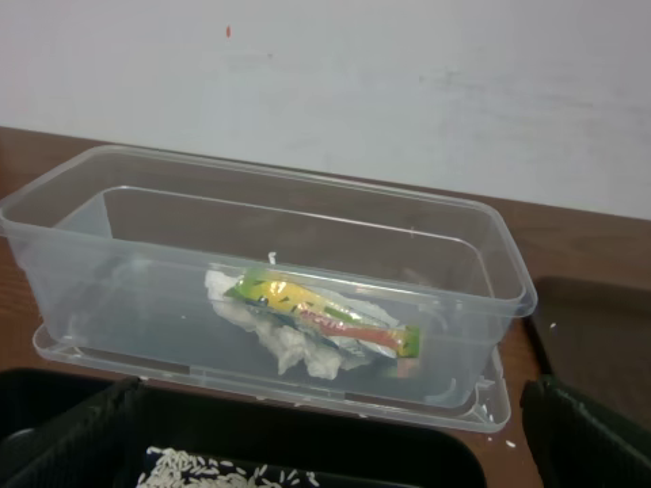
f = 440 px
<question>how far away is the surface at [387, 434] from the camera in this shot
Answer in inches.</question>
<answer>9.3 in.</answer>
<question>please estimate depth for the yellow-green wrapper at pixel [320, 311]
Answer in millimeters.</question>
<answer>284 mm.</answer>
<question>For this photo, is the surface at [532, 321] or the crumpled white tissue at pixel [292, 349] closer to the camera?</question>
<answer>The crumpled white tissue at pixel [292, 349].</answer>
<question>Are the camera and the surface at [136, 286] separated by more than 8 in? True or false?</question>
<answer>True.</answer>
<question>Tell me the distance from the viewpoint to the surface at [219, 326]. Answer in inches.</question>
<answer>11.1 in.</answer>
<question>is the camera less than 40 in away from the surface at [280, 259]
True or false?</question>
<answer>True.</answer>
